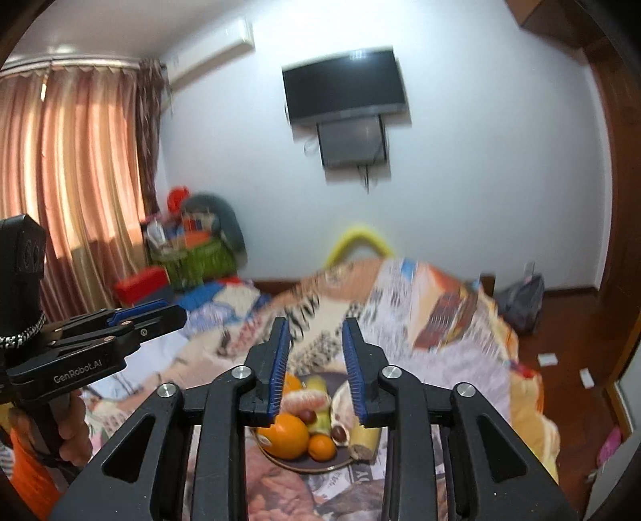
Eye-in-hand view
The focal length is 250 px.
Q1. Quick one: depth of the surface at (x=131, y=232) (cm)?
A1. 153

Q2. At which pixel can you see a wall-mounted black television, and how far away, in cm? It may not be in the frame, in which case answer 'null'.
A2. (x=344, y=94), 121 centimeters

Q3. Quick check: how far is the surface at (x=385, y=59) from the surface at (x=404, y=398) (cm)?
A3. 165

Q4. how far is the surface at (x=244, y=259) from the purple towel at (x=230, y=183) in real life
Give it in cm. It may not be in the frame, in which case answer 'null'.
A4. null

